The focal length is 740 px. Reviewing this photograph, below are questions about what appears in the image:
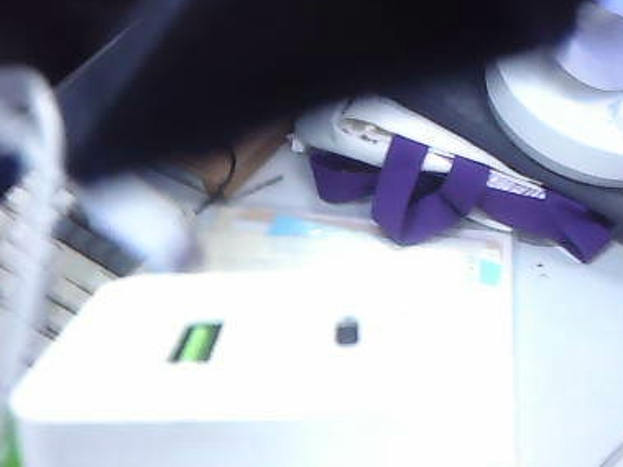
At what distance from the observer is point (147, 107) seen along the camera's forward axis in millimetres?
137

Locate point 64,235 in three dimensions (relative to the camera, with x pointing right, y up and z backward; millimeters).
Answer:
(-198, -2, -623)

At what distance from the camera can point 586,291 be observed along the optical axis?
60.0 cm

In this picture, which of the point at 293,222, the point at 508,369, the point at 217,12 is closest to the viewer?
the point at 217,12

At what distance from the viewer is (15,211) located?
632mm

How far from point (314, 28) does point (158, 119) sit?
0.033m

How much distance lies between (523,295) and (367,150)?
18.1cm

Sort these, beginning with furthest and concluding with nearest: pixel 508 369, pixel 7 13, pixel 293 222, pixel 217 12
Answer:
1. pixel 293 222
2. pixel 508 369
3. pixel 7 13
4. pixel 217 12

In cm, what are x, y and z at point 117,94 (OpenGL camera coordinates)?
(-3.4, 2.4, -13.4)

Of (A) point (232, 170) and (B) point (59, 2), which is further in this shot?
(A) point (232, 170)

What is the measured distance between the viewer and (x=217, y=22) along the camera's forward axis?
13.0 centimetres

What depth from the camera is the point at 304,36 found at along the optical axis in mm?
135

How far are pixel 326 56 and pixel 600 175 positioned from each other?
504 mm

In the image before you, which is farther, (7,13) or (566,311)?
(566,311)

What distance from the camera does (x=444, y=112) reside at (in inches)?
25.41

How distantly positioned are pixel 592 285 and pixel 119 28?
0.421 meters

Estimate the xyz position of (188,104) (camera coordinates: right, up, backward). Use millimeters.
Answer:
(-22, 24, -138)

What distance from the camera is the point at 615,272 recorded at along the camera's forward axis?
0.610 metres

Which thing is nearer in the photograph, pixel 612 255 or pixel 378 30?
pixel 378 30

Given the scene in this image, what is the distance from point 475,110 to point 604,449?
294 millimetres

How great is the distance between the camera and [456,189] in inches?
24.41

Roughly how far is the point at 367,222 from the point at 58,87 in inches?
10.70

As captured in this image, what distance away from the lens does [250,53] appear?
0.443 feet
